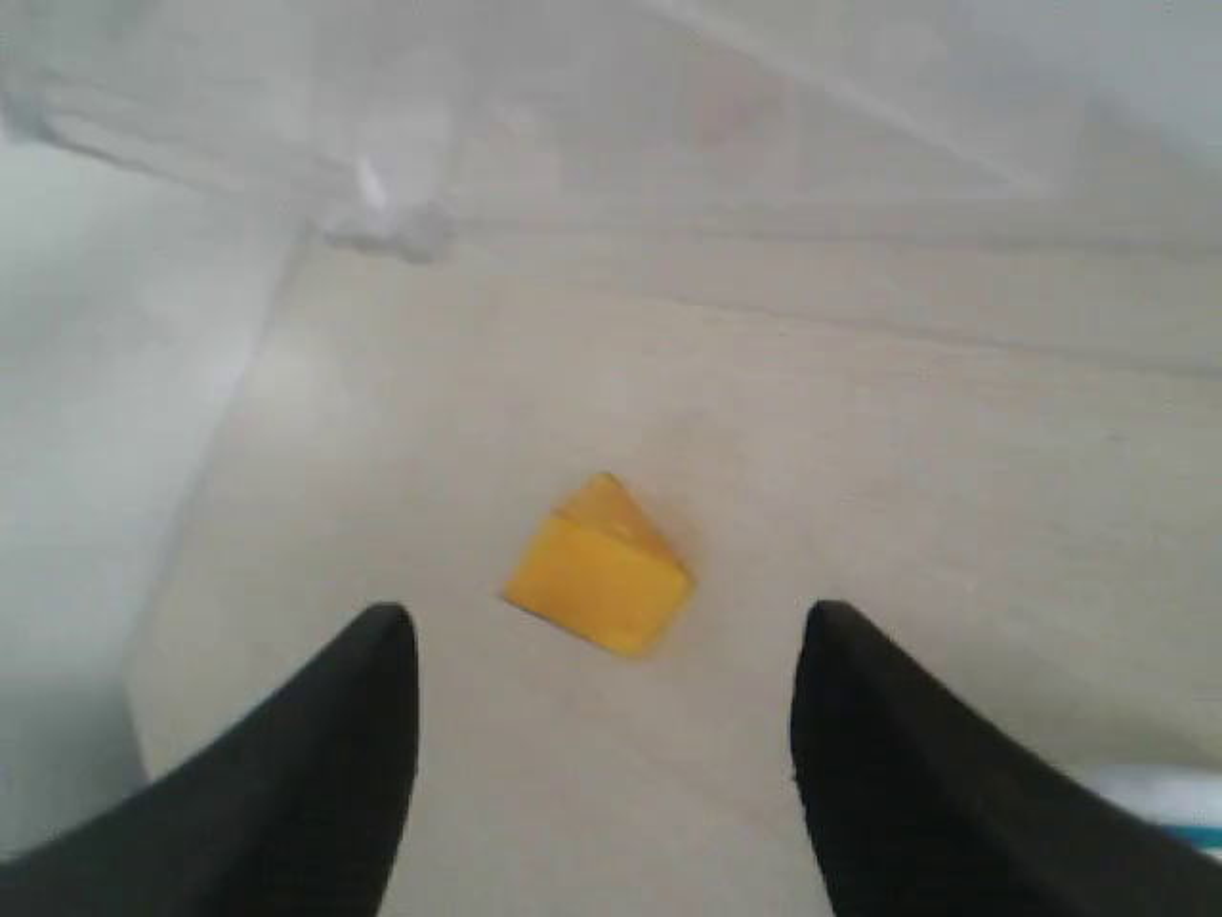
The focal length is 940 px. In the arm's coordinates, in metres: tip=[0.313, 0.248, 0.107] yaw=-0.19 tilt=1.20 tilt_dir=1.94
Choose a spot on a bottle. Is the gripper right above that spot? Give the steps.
Bottle: at (1169, 793)
Going straight down, the gripper lands at: (1092, 787)
Gap right in the picture ≈ 0.014 m
Gap up in the picture ≈ -0.003 m
Picture right, in the arm's axes = (cos(yaw), sin(yaw)) = (cos(-0.19), sin(-0.19)) = (0.982, -0.189)
Picture up, in the arm's axes = (-sin(yaw), cos(yaw)) = (0.189, 0.982)
Move = gap right · picture right + gap up · picture up = 0.014 · (0.982, -0.189) + (-0.003) · (0.189, 0.982) = (0.013, -0.006) m
New position = tip + move = (0.313, 0.248) + (0.013, -0.006) = (0.326, 0.242) m
Distance to move = √(0.013² + (-0.006)²) = 0.014 m
Lined up (within 0.02 m)? 0.014 < 0.02, so yes
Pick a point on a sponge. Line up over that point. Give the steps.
Sponge: at (598, 570)
Going straight down, the gripper lands at: (1092, 787)
Gap right in the picture ≈ -0.116 m
Gap up in the picture ≈ 0.072 m
Picture right, in the arm's axes = (cos(yaw), sin(yaw)) = (cos(-0.19), sin(-0.19)) = (0.982, -0.189)
Picture up, in the arm's axes = (-sin(yaw), cos(yaw)) = (0.189, 0.982)
Move = gap right · picture right + gap up · picture up = -0.116 · (0.982, -0.189) + 0.072 · (0.189, 0.982) = (-0.100, 0.093) m
New position = tip + move = (0.313, 0.248) + (-0.100, 0.093) = (0.213, 0.341) m
Distance to move = √((-0.100)² + 0.093²) = 0.137 m
Lined up before moving (within 0.02 m)? 0.137 ≥ 0.02, so no
